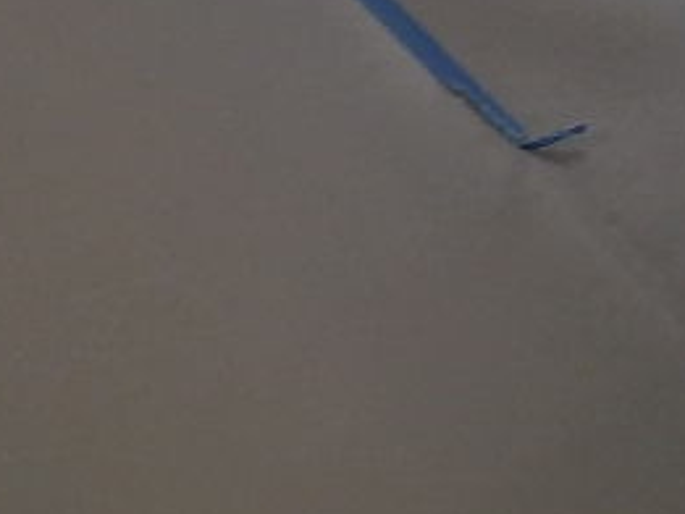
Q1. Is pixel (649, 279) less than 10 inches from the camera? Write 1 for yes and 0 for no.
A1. 0

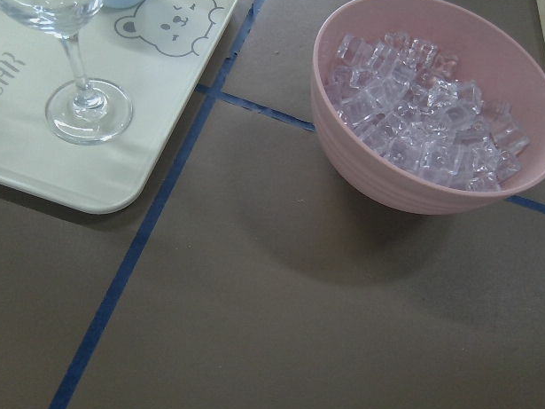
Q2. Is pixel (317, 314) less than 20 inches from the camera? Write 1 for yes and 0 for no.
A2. 1

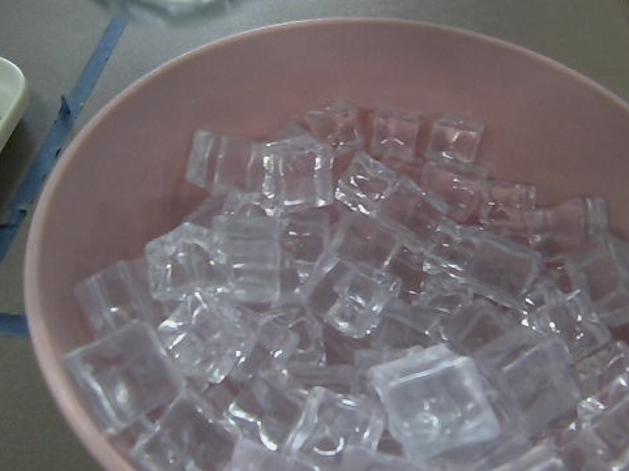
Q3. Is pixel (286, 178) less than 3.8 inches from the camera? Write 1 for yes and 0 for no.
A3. 0

